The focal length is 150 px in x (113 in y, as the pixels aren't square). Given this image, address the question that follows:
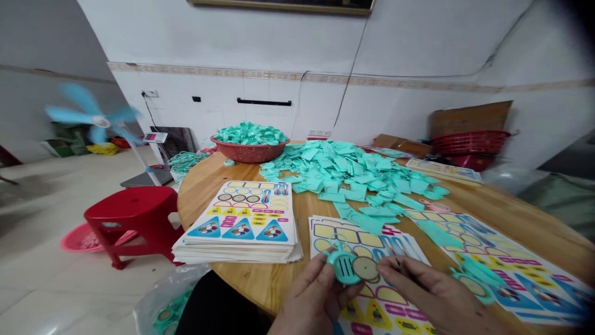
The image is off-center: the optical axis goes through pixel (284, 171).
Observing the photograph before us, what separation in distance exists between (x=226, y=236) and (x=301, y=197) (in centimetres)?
25.9

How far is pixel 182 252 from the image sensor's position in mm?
261

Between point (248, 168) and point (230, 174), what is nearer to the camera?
point (230, 174)

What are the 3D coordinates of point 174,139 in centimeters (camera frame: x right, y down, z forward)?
(-126.2, -48.6, 167.3)

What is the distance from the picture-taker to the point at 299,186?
51.3 centimetres

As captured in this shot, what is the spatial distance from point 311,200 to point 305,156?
0.295m

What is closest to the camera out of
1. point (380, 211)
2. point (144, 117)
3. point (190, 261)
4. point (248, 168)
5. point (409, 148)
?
point (190, 261)

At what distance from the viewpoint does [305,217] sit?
1.265 ft

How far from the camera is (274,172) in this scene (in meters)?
0.609

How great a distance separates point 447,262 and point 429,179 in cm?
51.8

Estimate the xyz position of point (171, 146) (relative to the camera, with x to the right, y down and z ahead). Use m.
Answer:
(-1.340, -0.387, 1.725)

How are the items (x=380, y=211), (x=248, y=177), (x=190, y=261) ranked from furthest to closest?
(x=248, y=177), (x=380, y=211), (x=190, y=261)

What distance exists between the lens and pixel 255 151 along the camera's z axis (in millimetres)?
629

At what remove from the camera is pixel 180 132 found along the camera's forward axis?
1.659m

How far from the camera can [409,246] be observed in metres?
0.317

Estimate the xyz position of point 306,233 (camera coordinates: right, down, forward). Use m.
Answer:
(0.053, 0.193, 0.343)

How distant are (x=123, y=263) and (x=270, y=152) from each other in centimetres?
125.0

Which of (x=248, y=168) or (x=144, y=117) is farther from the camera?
(x=144, y=117)

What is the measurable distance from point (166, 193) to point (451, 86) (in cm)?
258.7

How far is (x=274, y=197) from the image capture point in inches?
16.52

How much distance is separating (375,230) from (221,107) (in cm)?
183.9

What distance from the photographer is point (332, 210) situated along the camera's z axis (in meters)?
0.423
